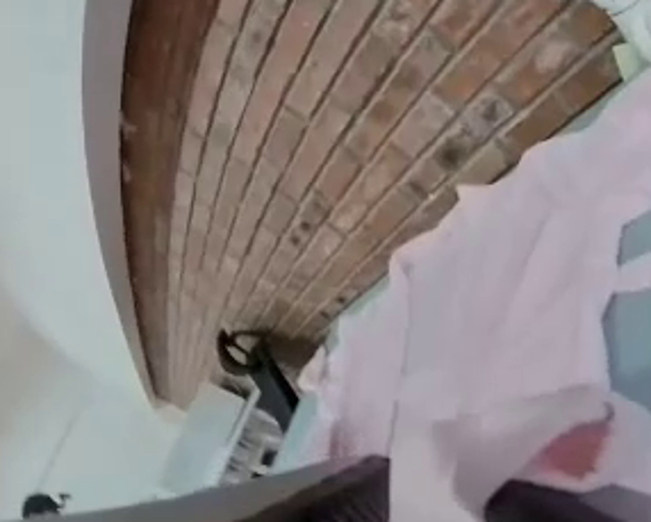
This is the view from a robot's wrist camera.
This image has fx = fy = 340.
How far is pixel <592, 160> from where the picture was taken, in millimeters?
Approx. 278 millimeters.
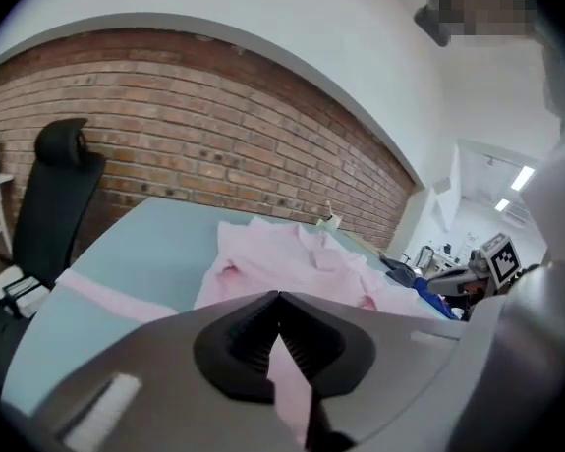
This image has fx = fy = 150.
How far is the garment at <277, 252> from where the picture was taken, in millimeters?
Approx. 410 millimeters.
